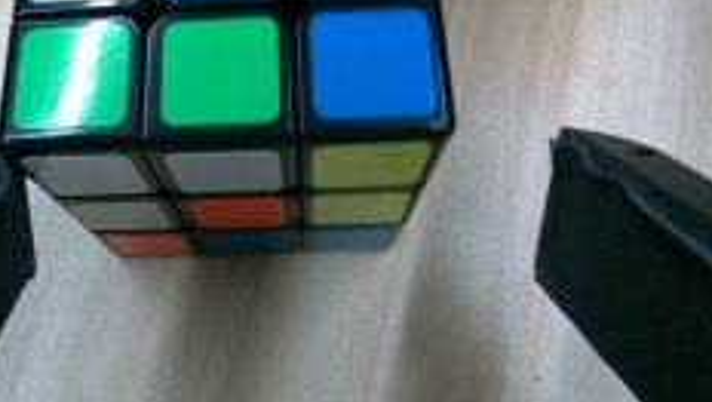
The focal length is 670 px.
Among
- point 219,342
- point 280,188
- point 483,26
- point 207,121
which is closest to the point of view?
point 207,121

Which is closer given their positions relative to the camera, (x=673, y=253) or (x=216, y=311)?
(x=673, y=253)

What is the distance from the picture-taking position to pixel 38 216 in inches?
5.08

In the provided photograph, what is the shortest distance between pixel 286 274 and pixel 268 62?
2.46 inches

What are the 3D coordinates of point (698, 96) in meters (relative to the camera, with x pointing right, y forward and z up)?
(0.068, 0.147, 0.021)

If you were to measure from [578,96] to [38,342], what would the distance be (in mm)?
119

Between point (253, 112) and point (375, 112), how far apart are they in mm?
14

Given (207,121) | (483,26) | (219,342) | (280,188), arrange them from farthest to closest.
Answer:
(483,26) → (219,342) → (280,188) → (207,121)

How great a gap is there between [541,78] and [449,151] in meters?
0.026

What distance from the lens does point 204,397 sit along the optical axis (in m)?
0.121

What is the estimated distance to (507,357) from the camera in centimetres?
12.8

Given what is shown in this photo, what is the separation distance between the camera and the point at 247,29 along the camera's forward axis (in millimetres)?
76

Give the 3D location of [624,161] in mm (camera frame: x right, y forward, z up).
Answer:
(31, 84, 5)

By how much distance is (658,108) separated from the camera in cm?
14.6

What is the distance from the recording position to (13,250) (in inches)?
3.06

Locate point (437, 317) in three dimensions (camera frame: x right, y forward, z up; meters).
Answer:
(0.014, 0.129, -0.022)

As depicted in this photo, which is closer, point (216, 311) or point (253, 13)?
point (253, 13)

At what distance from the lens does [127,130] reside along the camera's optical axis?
71 millimetres

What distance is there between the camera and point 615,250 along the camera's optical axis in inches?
3.32

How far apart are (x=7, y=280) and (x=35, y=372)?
52 mm

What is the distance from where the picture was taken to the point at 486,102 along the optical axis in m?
0.144

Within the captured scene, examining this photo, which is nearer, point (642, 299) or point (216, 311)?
point (642, 299)
